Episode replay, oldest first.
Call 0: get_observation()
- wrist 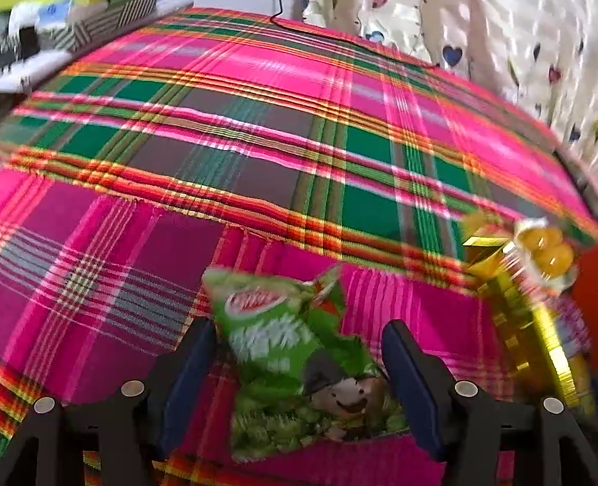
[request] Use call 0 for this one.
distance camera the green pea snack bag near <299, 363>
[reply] 9.6 centimeters.
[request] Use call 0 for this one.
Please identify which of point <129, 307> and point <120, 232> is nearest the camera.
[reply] Point <129, 307>.
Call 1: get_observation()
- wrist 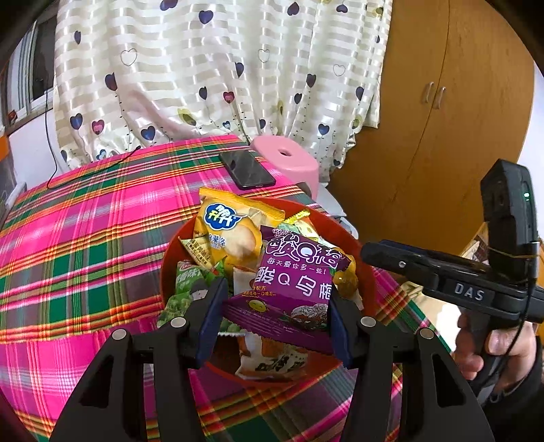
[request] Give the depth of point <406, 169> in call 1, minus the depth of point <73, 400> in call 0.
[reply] 62.9 centimeters.
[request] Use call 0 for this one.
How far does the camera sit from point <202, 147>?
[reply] 19.2 centimeters.
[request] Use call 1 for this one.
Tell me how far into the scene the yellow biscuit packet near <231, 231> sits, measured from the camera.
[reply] 18.5 centimeters.
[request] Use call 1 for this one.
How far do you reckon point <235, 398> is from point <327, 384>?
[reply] 9.0 centimeters.
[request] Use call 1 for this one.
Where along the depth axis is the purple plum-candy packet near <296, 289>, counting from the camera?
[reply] 9.3 centimeters.
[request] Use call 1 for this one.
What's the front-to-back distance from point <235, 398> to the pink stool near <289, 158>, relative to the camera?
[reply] 49.7 centimeters.
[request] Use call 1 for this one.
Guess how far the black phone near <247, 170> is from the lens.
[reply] 41.4 centimeters.
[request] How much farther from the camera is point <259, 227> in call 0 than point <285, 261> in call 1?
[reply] 5.8 centimeters.
